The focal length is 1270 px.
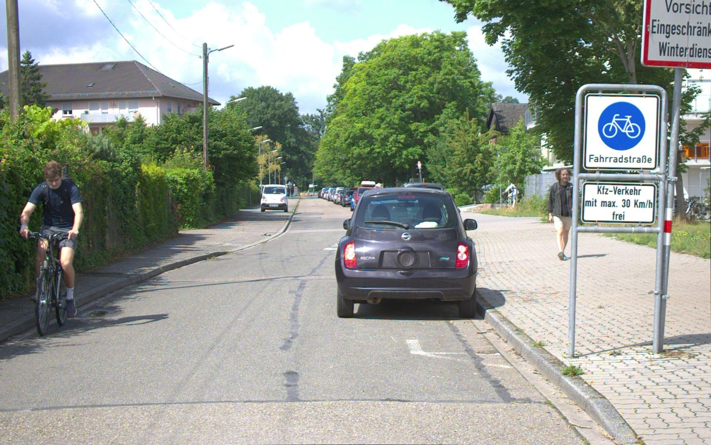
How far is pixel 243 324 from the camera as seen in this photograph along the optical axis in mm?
14139

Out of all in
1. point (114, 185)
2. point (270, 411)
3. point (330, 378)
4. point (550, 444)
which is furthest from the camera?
point (114, 185)

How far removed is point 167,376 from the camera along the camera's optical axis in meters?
10.1

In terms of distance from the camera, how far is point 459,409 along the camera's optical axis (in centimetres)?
847

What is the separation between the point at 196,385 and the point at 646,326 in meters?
4.88

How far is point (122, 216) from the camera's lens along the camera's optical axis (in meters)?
27.9

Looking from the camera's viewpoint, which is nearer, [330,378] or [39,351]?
[330,378]

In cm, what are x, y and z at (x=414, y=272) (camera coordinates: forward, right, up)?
(1423, 69, -60)

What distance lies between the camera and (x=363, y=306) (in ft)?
48.7

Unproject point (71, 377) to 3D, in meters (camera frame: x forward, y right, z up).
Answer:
(10.41, -2.31, -1.30)

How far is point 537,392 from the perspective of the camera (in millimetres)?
9168

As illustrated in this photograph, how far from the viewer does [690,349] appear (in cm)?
1045

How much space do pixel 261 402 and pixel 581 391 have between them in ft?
7.72

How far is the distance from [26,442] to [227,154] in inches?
2020

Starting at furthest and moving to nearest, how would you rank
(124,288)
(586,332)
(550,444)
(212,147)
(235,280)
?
(212,147) > (235,280) > (124,288) > (586,332) > (550,444)

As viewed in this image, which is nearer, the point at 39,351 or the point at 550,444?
the point at 550,444

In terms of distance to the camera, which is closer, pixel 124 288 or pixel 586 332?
pixel 586 332

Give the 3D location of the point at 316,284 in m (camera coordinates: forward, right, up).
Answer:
(20.25, -0.58, -1.06)

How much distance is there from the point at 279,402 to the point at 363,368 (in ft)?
6.13

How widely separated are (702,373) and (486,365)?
2.05 metres

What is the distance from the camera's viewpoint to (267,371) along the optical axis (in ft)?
33.6

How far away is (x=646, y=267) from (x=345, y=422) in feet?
44.0

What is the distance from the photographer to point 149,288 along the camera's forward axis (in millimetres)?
20279
